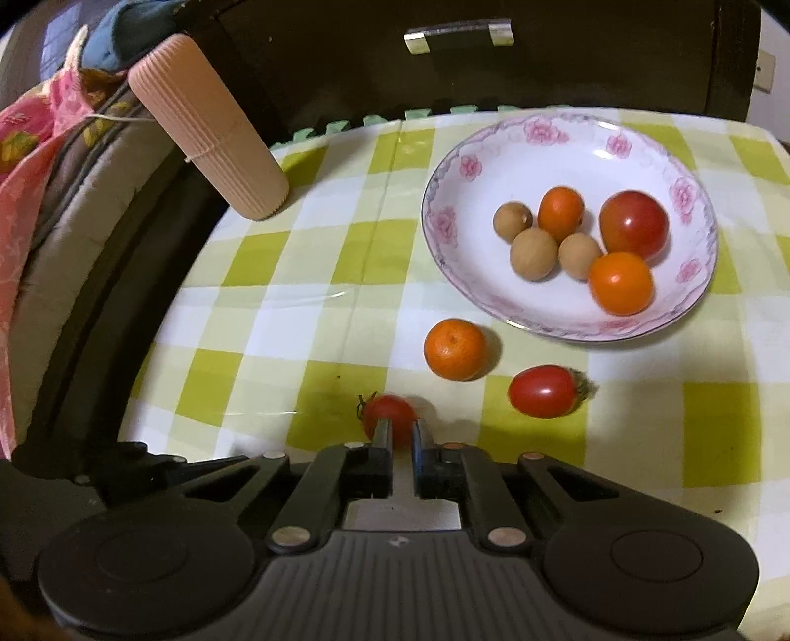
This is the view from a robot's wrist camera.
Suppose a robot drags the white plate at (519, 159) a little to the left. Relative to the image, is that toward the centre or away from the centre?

toward the centre

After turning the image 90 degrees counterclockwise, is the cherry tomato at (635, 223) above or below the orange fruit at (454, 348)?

above

